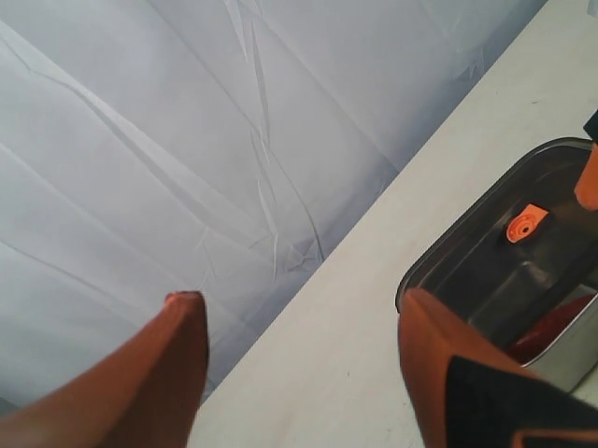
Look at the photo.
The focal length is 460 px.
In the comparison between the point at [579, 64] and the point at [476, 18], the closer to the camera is the point at [579, 64].
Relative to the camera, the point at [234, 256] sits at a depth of 78 cm.
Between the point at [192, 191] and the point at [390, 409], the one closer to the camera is the point at [390, 409].
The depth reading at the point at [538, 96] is 68 cm.
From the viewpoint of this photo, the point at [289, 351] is 66 cm away.
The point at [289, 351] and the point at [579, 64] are 58 cm apart.
